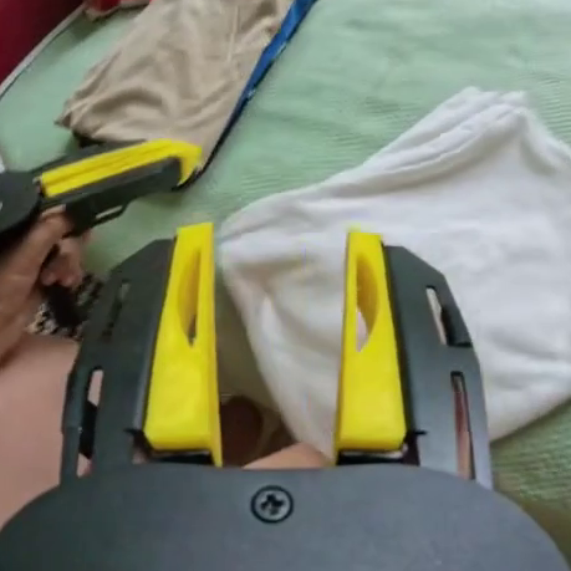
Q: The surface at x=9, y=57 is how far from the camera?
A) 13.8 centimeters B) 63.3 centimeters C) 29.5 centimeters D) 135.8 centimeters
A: B
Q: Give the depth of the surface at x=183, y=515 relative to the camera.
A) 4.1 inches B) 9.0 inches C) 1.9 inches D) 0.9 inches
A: C
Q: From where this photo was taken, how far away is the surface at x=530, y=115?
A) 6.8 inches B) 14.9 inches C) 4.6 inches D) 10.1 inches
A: D
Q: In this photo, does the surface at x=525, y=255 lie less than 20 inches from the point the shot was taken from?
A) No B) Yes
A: B
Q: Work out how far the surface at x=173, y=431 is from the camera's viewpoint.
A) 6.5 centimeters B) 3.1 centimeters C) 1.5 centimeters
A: A
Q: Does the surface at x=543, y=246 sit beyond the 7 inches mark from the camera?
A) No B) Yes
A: B
